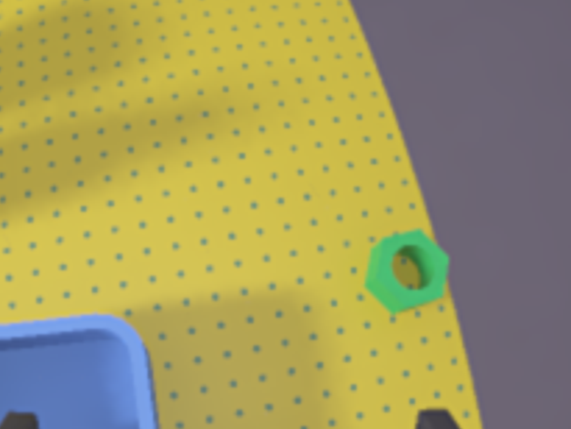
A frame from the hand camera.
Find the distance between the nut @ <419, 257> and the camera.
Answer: 29.6 cm
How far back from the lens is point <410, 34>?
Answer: 145.9 cm
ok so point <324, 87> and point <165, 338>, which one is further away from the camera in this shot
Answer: point <324, 87>
